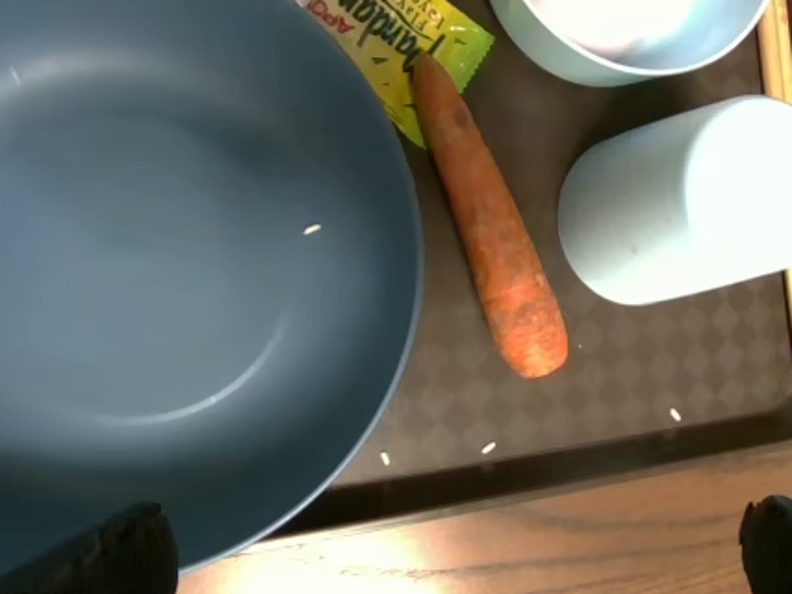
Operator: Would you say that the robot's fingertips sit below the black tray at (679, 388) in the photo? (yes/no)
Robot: yes
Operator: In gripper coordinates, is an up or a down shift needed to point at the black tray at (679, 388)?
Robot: down
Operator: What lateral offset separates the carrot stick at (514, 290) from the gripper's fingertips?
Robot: right 2.3 cm
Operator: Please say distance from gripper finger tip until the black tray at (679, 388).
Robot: 20.9 cm
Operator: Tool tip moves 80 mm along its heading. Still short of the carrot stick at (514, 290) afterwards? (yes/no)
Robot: yes
